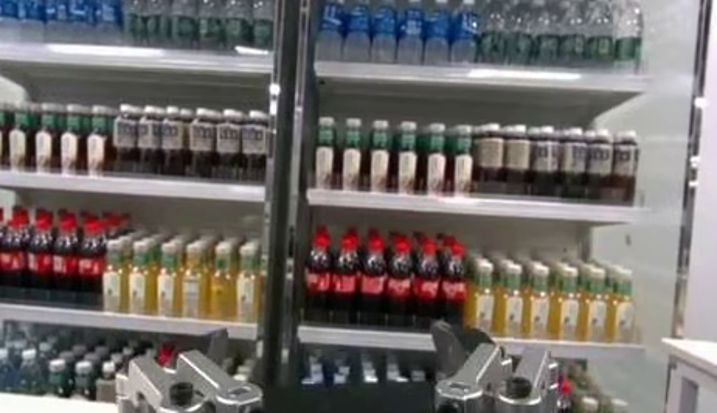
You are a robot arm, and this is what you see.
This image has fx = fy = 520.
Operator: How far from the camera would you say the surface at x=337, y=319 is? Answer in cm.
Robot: 134.8 centimeters, roughly.
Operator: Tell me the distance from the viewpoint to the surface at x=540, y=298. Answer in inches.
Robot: Somewhere near 53.1 inches.
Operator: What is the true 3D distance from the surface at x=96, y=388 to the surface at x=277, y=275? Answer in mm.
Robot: approx 586 millimeters
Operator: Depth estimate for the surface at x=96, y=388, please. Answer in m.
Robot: It's 1.293 meters away.
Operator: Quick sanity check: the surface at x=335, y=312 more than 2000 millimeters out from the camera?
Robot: nope
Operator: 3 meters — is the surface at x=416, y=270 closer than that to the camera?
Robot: yep
